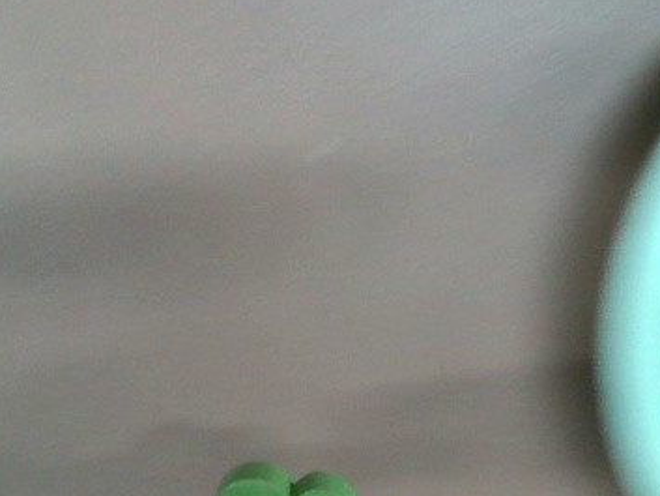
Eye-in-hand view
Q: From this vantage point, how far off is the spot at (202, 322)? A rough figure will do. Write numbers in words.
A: nineteen centimetres
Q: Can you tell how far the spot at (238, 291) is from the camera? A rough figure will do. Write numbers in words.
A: nineteen centimetres
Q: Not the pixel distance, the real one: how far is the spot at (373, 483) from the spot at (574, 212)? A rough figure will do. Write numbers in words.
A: nine centimetres
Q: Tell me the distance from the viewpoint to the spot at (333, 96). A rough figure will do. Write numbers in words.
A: eighteen centimetres
